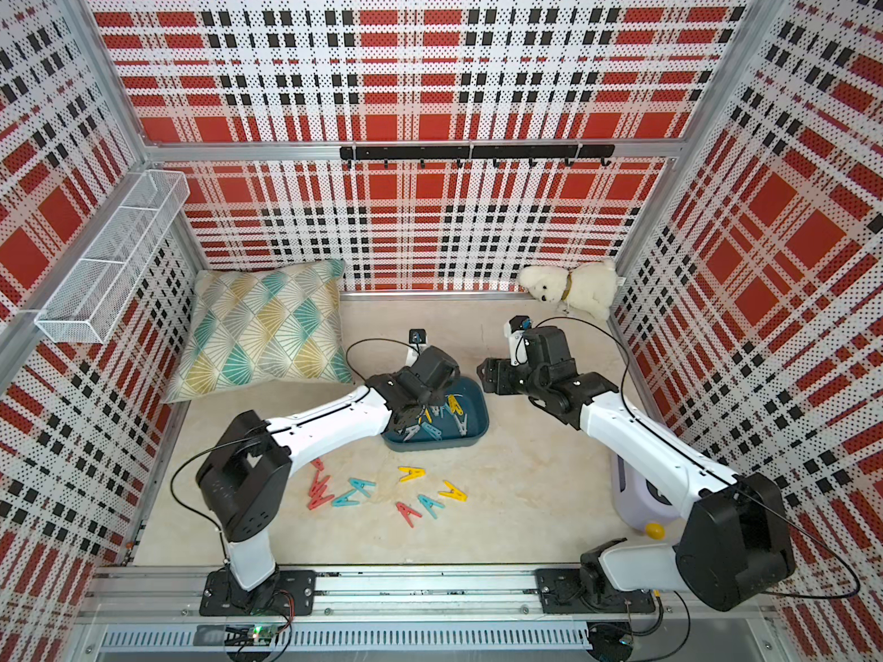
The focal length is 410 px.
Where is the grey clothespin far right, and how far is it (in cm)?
(463, 425), 95.4 cm
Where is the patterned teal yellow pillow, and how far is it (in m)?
(276, 325), 0.947 m
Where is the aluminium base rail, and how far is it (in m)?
(120, 610), 0.741 m
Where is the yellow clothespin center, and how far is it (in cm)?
(412, 473), 88.8 cm
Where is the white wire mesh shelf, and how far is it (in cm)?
(86, 306), 70.1 cm
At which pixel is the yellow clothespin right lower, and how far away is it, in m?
(453, 491), 0.869 m
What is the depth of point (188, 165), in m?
0.960
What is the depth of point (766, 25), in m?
0.732
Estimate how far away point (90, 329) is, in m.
0.627
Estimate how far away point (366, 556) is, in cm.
79.6
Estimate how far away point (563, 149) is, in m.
0.906
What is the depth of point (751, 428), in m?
0.779
